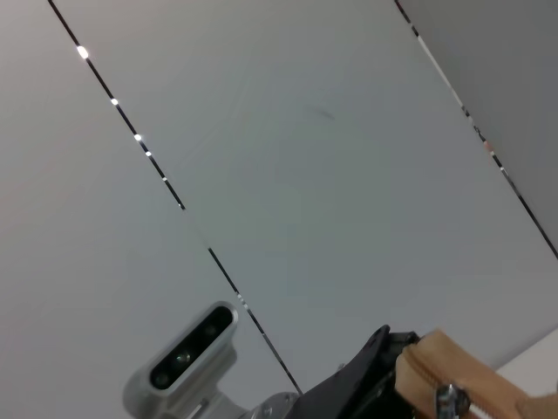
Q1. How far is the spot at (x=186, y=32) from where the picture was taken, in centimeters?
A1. approximately 71.0 cm

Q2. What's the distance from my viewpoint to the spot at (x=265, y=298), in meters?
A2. approximately 0.730 m

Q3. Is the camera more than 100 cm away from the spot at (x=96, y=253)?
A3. no

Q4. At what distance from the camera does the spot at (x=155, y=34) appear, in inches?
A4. approximately 27.8 in

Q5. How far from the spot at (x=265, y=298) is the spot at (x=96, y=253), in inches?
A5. approximately 9.2 in

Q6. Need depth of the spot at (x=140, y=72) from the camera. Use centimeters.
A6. approximately 70.7 cm

